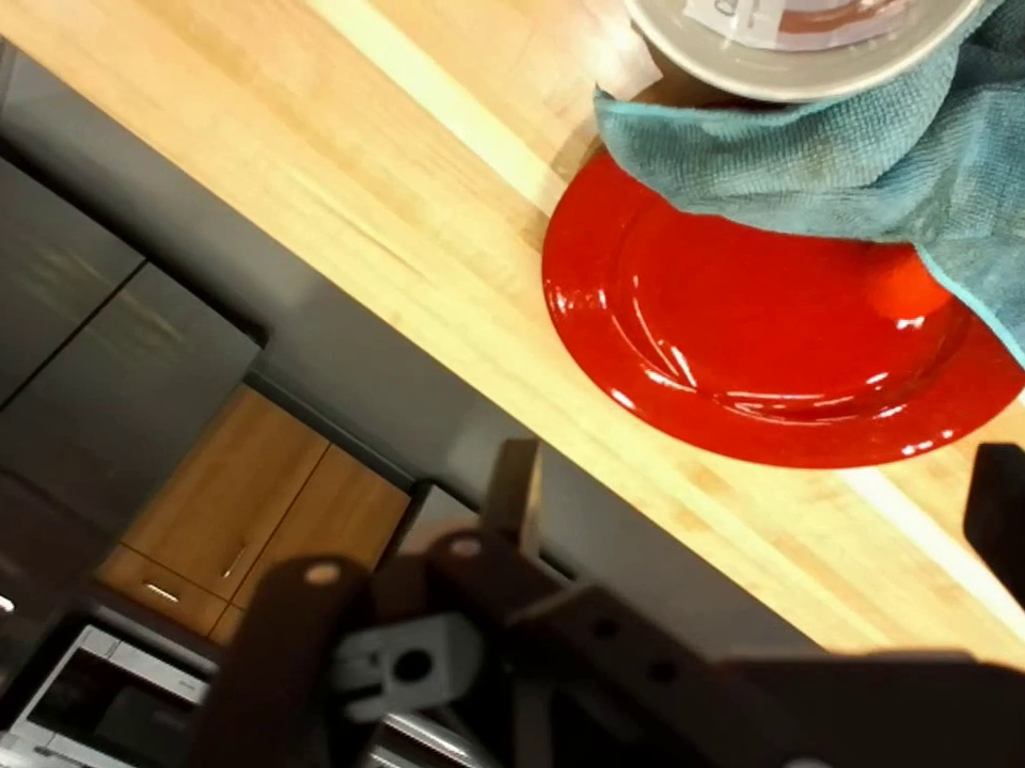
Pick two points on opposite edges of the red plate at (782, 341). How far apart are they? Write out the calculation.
True span ≈ 26.0 cm
Opposite edges: (541, 264), (1002, 409)
Span in pixels = √((1002 - 541)² + (409 - 264)²) = 483 px
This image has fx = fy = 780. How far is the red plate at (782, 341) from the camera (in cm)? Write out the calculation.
Depth = focal length · true span / span in pixels = 780 · 26.0 / 483 = 42.0 cm
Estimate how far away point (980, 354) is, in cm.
40.1
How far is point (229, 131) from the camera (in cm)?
45.4
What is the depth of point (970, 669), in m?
0.093
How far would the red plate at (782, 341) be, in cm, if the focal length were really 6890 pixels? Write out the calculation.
Depth = focal length · true span / span in pixels = 6890 · 26.0 / 483 = 370.9 cm
